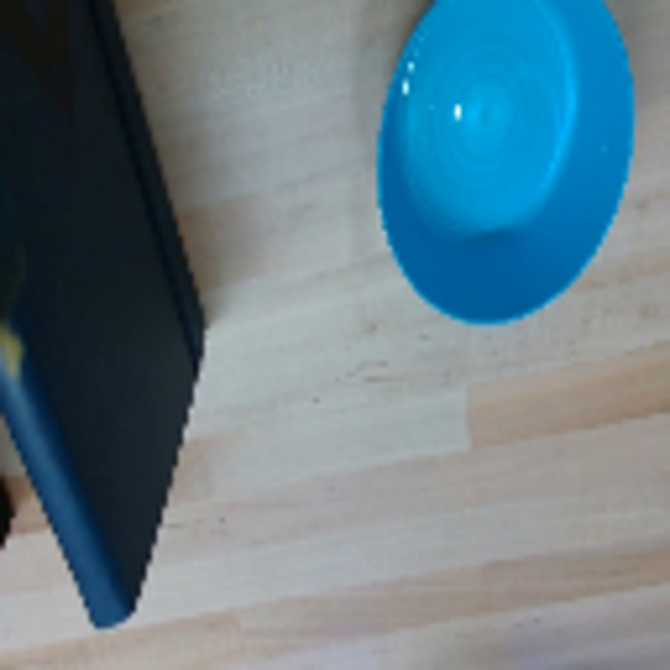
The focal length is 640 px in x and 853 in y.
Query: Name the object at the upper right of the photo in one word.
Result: Bowl
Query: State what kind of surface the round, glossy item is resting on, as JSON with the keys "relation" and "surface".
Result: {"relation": "on", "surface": "light wooden surface"}
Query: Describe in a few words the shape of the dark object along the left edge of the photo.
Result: Long, flat and angular
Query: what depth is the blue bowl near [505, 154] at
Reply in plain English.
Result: 0.38 m from the camera.
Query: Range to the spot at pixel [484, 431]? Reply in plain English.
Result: Somewhere near 0.43 m.
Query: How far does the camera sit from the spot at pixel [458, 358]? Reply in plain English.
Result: Depth: 0.41 m.
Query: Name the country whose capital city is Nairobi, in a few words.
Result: Kenya
